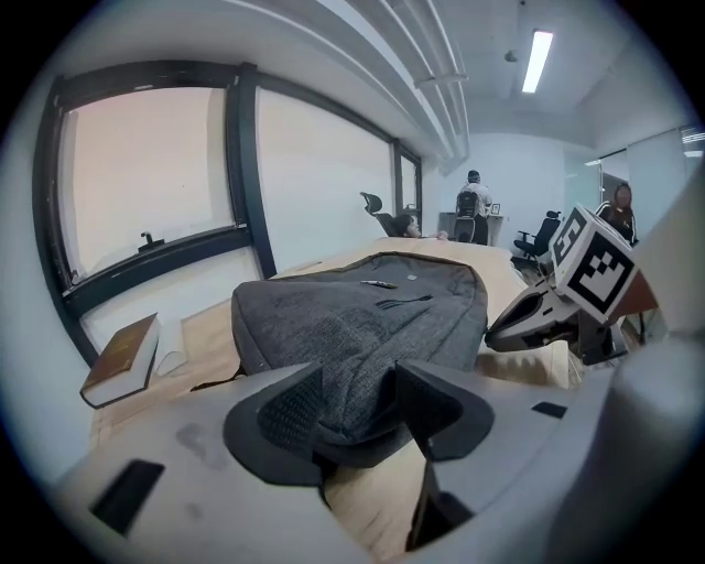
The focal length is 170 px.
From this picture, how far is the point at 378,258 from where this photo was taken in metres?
0.461

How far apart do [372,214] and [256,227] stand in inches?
33.78

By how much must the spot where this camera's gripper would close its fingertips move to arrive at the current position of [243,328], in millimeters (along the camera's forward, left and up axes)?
(27, 113, 9)

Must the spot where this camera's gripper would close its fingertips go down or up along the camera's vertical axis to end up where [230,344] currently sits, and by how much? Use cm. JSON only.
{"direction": "down", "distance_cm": 5.2}

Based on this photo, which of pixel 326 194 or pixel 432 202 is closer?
pixel 326 194

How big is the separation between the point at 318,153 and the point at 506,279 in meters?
1.172

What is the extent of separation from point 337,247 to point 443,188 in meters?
2.845

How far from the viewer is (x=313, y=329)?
0.391ft

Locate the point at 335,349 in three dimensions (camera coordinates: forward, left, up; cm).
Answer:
(10.8, 1.4, -4.6)

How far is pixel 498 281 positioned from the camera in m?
0.389

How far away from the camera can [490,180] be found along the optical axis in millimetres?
2231

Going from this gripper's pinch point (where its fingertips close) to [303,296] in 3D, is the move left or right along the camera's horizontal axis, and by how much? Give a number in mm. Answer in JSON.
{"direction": "left", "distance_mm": 55}

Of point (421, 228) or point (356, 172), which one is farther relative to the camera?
point (421, 228)

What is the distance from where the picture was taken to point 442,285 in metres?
0.253

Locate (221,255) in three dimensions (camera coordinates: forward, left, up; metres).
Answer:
(0.608, 0.582, 0.117)

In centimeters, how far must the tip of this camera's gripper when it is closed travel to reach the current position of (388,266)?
31.7

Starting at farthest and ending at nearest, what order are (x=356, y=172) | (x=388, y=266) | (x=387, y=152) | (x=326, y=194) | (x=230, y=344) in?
(x=387, y=152) > (x=356, y=172) > (x=326, y=194) > (x=388, y=266) > (x=230, y=344)

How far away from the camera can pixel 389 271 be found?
0.355m

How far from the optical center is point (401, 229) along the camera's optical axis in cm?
127.2

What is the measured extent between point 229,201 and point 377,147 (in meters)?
1.453

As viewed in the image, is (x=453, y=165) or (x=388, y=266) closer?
(x=388, y=266)

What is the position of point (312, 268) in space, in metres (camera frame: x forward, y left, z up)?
(0.599, 0.159, 0.050)

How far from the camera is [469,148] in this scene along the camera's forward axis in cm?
221.1

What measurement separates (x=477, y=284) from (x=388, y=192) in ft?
5.796

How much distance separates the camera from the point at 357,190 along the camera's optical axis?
4.132 ft

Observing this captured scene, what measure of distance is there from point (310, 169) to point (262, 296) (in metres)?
1.024

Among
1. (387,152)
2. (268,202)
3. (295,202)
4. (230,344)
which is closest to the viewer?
(230,344)
